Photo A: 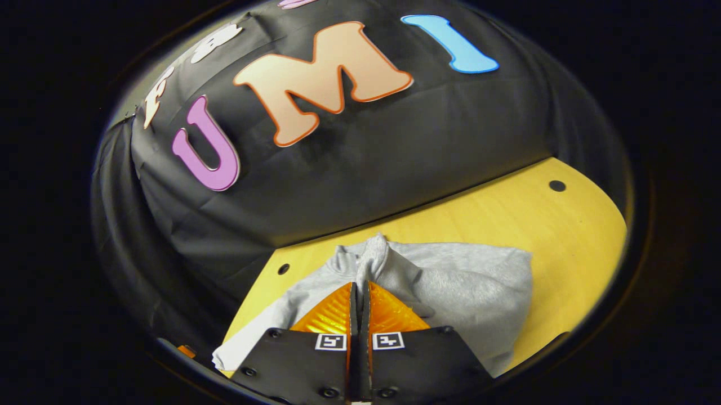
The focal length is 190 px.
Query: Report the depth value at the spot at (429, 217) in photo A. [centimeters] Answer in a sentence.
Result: The depth at the spot at (429, 217) in photo A is 42.7 cm.
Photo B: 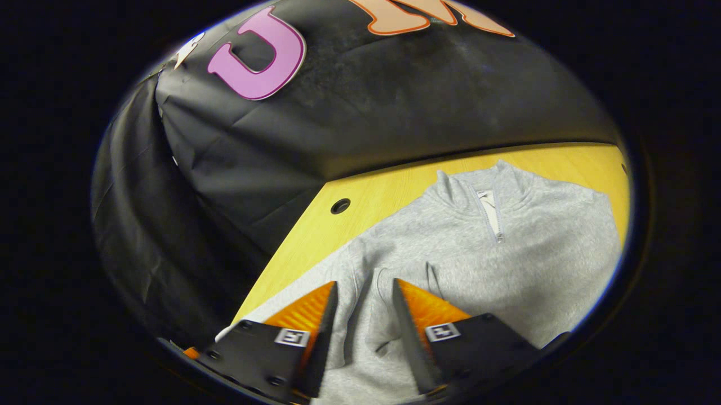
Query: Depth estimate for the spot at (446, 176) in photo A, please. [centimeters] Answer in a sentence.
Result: The distance from the camera to the spot at (446, 176) in photo A is 41.2 cm.
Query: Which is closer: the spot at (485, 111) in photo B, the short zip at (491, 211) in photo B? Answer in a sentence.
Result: Checking the spot at (485, 111) in photo B against the short zip at (491, 211) in photo B, the one with less depth is the short zip at (491, 211) in photo B.
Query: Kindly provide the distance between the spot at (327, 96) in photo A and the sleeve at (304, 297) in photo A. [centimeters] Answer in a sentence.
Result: The sleeve at (304, 297) in photo A lies at a distance from the spot at (327, 96) in photo A of about 52.5 cm.
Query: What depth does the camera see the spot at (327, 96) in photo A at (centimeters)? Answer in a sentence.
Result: From where the picture was taken, the spot at (327, 96) in photo A is about 33.3 cm away.
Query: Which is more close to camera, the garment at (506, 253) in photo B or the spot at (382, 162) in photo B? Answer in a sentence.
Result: Between the garment at (506, 253) in photo B and the spot at (382, 162) in photo B, the lens is nearest to the garment at (506, 253) in photo B.
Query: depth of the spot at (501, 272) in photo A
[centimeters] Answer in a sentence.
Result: The photo places the spot at (501, 272) in photo A at a depth of 19.4 cm.
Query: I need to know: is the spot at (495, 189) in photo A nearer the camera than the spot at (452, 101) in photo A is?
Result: no
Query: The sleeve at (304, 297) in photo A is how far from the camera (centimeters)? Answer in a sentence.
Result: The camera is separated from the sleeve at (304, 297) in photo A by 35.3 cm.
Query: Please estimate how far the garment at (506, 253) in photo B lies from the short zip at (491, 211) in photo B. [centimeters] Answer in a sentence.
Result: Measured in 3D, the distance from the garment at (506, 253) in photo B to the short zip at (491, 211) in photo B is 9.6 cm.
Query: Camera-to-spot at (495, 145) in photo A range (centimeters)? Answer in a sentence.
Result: The distance from the camera to the spot at (495, 145) in photo A comes out to 34.7 cm.
